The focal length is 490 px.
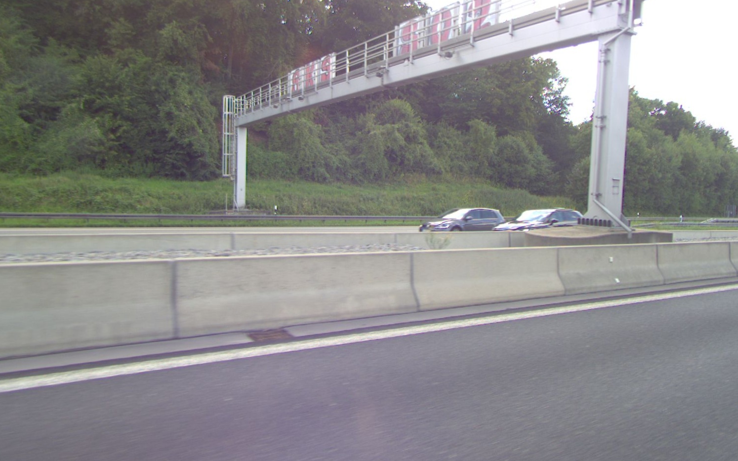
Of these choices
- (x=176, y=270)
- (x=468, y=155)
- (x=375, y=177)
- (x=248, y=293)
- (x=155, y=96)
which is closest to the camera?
(x=176, y=270)

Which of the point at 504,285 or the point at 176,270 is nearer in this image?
the point at 176,270

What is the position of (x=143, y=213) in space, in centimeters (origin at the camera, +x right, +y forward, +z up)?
(-1367, 2871, 98)

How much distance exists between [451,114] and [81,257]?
71909mm

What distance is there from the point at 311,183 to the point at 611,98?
34.8m

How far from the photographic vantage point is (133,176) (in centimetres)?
3635

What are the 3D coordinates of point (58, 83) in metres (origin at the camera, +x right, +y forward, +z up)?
(-26.24, 39.28, 11.95)

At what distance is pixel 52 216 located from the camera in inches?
1065

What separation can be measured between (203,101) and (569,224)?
1550 inches

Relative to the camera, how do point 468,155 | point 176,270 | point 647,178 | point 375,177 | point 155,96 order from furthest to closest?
point 647,178, point 468,155, point 375,177, point 155,96, point 176,270

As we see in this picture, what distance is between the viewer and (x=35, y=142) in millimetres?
36797

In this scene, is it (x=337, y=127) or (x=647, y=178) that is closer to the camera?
(x=337, y=127)

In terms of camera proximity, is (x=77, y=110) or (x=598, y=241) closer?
(x=598, y=241)

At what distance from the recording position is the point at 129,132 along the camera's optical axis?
39700 mm

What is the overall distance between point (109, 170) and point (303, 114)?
21.7 meters

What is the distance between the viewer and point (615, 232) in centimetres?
1147

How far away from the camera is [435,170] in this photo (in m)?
60.3

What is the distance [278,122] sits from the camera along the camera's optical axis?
50.1m

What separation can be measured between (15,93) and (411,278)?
42.5 metres

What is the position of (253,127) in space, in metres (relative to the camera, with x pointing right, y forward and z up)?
(-12.68, 52.46, 10.85)

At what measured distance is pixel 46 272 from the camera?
4874 millimetres

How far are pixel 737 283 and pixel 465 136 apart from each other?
5668 cm

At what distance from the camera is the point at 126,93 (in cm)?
3975
